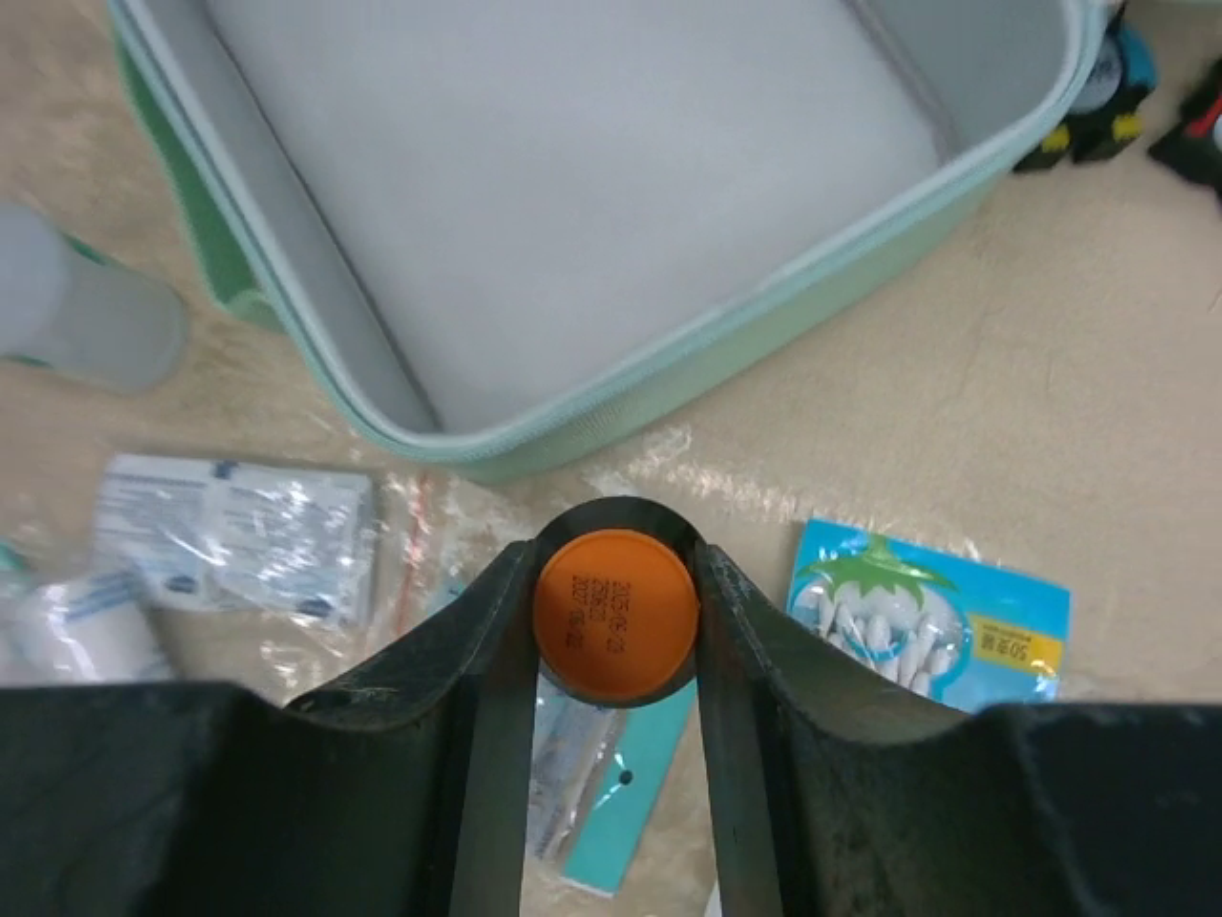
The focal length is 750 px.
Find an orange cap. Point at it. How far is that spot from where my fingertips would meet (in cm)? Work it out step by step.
Where the fingertips would meet: at (619, 560), depth: about 14.9 cm
Orange cap: at (617, 610), depth: about 12.6 cm
Ahead = object depth - fingertip depth = 12.6 - 14.9 = -2.3 cm
Right of the fingertips: about 0.0 cm
Down from the fingertips: about 0.5 cm
Straight-line distance = sqrt(ahead^2 + right^2 + down^2) = sqrt((-2.3)^2 + 0.0^2 + 0.5^2) = 2.4 cm
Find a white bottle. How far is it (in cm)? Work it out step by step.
Location: (83, 316)
Edge pixels: (63, 372), (97, 257)
Size in the image = sqrt((97 - 63)^2 + (372 - 257)^2) = 120 px
Real size: about 3.8 cm
Distance = focal length * real size / size in the image = 750 * 3.8 / 120 = 23.8 cm
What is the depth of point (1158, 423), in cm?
26.0
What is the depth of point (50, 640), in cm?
23.0
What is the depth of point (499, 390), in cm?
26.1
